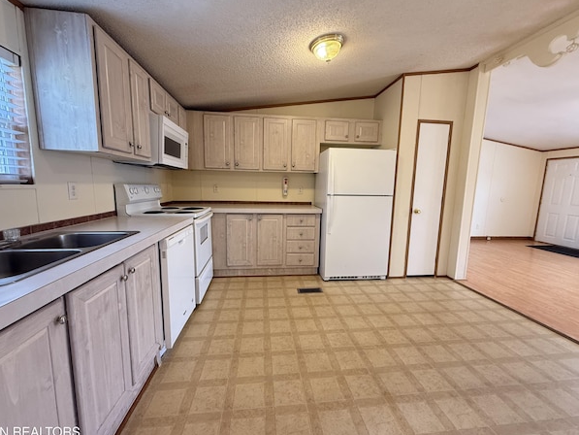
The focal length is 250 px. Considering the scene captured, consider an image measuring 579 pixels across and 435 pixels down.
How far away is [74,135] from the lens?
1.50 meters

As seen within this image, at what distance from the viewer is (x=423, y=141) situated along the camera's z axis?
313 cm

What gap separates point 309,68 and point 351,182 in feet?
4.27

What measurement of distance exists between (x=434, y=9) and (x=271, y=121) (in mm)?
2062

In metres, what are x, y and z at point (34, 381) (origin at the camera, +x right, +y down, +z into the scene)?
(-0.74, 0.47, 0.73)

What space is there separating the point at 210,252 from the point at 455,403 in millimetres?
2587

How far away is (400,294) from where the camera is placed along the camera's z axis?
283cm

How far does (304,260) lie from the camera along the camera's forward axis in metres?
3.37

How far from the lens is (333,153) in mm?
2973

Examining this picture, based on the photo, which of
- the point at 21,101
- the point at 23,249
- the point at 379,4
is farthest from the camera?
the point at 379,4

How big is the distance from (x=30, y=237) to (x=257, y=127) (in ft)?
8.55

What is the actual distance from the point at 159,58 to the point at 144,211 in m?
1.38

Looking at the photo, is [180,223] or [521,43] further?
[521,43]

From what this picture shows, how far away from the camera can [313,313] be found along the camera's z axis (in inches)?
94.4

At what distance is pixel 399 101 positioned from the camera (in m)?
3.10

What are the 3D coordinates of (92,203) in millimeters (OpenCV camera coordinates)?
(-1490, -106, 1913)

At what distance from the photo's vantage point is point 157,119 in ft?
7.42

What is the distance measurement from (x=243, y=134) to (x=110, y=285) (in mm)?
2689

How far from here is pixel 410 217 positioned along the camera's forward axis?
3.24 metres

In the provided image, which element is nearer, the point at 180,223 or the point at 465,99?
the point at 180,223

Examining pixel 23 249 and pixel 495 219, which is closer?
pixel 23 249

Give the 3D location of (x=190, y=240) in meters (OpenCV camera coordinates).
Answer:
(-0.87, 0.20, 2.22)

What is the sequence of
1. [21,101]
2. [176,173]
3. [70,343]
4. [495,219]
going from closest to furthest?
1. [70,343]
2. [21,101]
3. [176,173]
4. [495,219]
